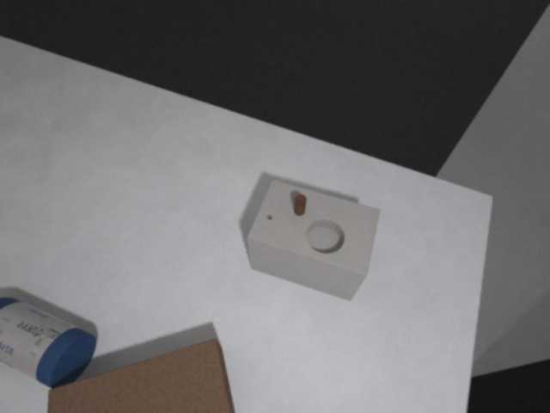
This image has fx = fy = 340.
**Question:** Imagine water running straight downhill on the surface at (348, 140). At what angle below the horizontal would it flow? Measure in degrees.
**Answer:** 90 deg

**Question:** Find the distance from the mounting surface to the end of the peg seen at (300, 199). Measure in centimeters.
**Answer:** 2.1 centimetres

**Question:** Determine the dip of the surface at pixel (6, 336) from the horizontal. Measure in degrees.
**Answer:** 10 deg

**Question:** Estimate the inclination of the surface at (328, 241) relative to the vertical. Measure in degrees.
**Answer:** 90 deg

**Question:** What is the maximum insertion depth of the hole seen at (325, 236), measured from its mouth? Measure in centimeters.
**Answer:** 1.4 centimetres

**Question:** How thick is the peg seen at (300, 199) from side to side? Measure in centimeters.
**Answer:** 1.1 centimetres

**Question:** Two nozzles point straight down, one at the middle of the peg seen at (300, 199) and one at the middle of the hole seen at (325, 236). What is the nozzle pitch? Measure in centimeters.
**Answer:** 3.5 centimetres

